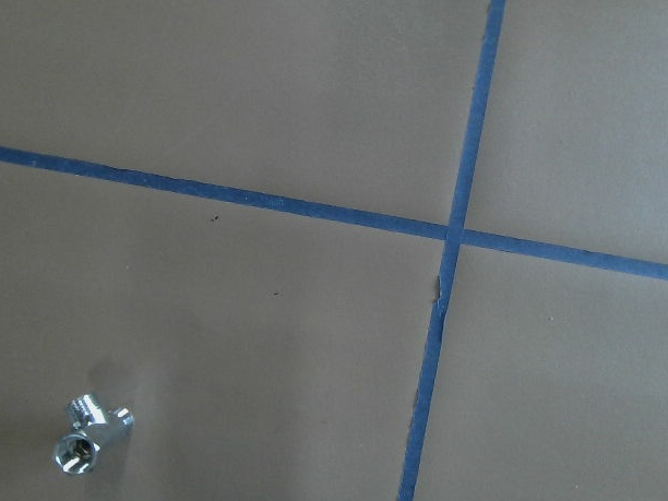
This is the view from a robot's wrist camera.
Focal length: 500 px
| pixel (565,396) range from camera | 13.2 inches |
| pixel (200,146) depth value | 13.3 inches |
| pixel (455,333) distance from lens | 13.2 inches |
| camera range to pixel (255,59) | 13.4 inches |
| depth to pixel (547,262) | 13.2 inches |
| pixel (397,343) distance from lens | 13.2 inches |
